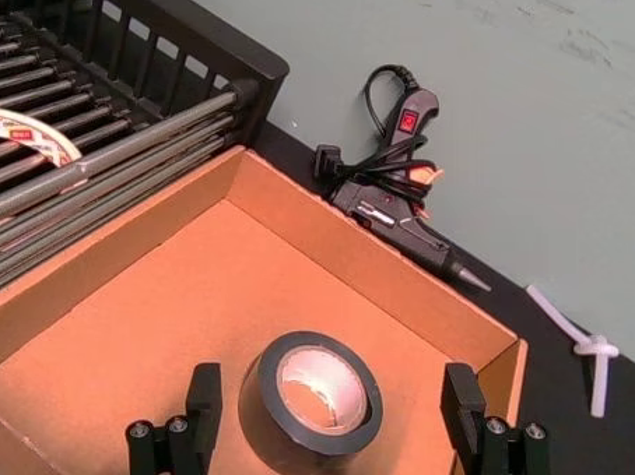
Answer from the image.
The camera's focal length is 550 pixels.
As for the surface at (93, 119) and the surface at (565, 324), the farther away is the surface at (565, 324).
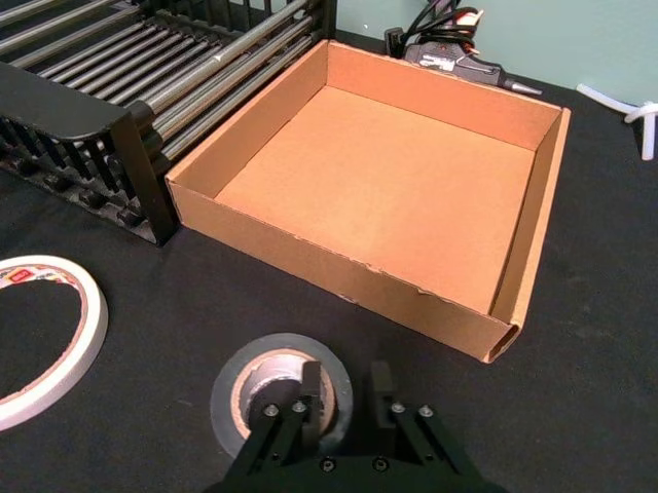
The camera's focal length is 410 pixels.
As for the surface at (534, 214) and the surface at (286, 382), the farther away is the surface at (534, 214).
